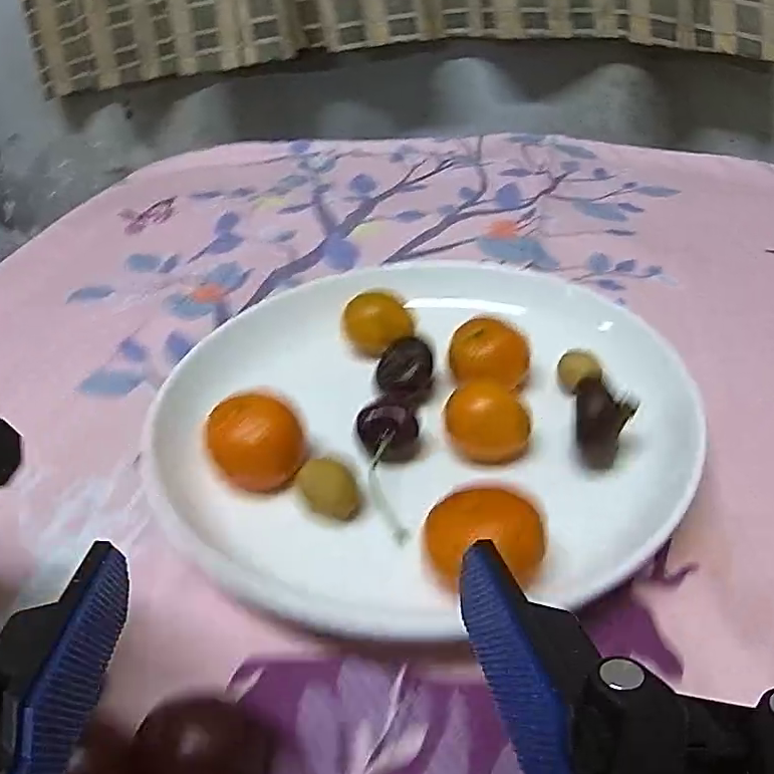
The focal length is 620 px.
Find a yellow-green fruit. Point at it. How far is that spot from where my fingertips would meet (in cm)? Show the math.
Where the fingertips would meet: pixel (300, 564), depth ≈ 12.9 cm
Yellow-green fruit: pixel (328, 487), depth ≈ 24.3 cm
Forward = object depth - fingertip depth = 24.3 - 12.9 = 11.4 cm
Right of the fingertips ≈ 1.2 cm
Down from the fingertips ≈ 0.0 cm
Straight-line distance = sqrt(forward^2 + right^2 + down^2) = sqrt(11.4^2 + 1.2^2 + 0.0^2) = 11.5 cm
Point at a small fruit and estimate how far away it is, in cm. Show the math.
Position in the image: (484, 419)
Edges: (487, 380), (487, 464)
Apparent span = 464 - 380 = 84 px
Physical span ≈ 3.6 cm
Distance = focal length * physical span / apparent span = 620 * 3.6 / 84 = 26.6 cm
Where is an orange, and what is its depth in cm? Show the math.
Position in the image: (255, 437)
Edges: (255, 393), (255, 492)
Apparent span = 492 - 393 = 99 px
Physical span ≈ 4.3 cm
Distance = focal length * physical span / apparent span = 620 * 4.3 / 99 = 26.9 cm
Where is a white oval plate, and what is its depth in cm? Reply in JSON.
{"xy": [317, 572], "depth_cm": 23.6}
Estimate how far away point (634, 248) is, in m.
0.399
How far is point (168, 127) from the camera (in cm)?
121.8
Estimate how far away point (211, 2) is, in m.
0.881
